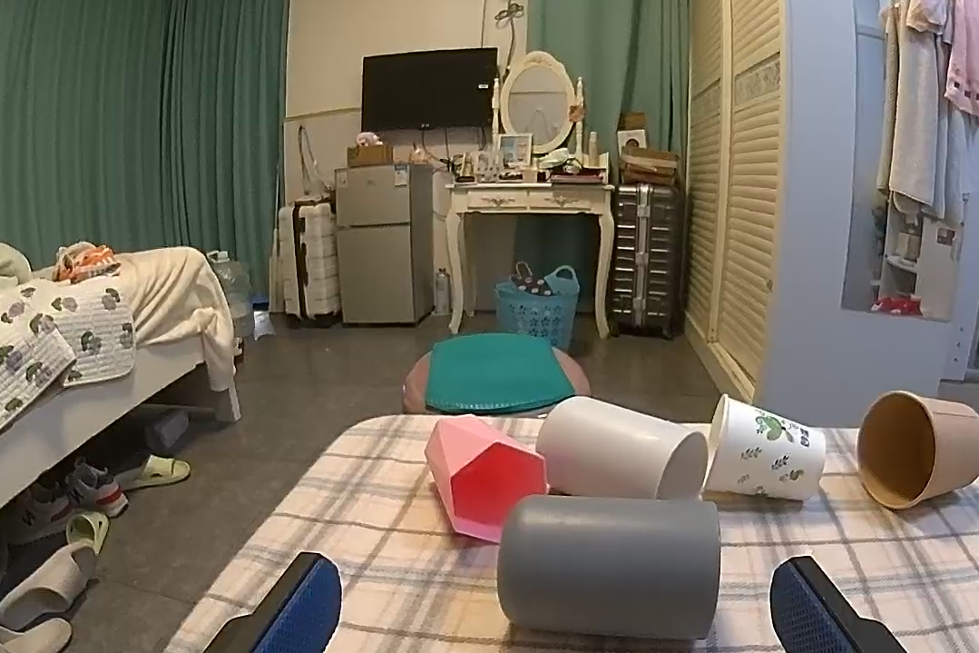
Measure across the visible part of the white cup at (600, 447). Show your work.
Real size ≈ 11.6 cm
Opposite edges: (536, 444), (711, 453)
Size in the image = √((711 - 536)² + (453 - 444)²) = 175 px
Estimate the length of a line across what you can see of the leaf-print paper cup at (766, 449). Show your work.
Real size ≈ 5.9 cm
Opposite edges: (761, 497), (771, 413)
Size in the image = √((771 - 761)² + (497 - 413)²) = 85 px
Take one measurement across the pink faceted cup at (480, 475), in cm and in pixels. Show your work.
Real size ≈ 6.5 cm
Opposite edges: (450, 526), (505, 434)
Size in the image = √((505 - 450)² + (526 - 434)²) = 107 px
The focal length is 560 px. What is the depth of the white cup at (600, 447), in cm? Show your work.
Depth = focal length · real size / size in the image = 560 · 11.6 / 175 = 37.1 cm
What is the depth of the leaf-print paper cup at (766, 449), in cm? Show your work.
Depth = focal length · real size / size in the image = 560 · 5.9 / 85 = 38.9 cm
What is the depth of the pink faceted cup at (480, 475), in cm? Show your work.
Depth = focal length · real size / size in the image = 560 · 6.5 / 107 = 34.0 cm
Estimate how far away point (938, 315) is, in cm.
134.7
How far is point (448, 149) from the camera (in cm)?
266.2
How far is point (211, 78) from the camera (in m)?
2.564
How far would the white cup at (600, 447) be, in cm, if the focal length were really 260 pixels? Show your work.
Depth = focal length · real size / size in the image = 260 · 11.6 / 175 = 17.2 cm
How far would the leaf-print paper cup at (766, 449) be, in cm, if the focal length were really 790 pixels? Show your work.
Depth = focal length · real size / size in the image = 790 · 5.9 / 85 = 54.8 cm
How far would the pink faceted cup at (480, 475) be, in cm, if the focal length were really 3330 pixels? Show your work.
Depth = focal length · real size / size in the image = 3330 · 6.5 / 107 = 202.3 cm
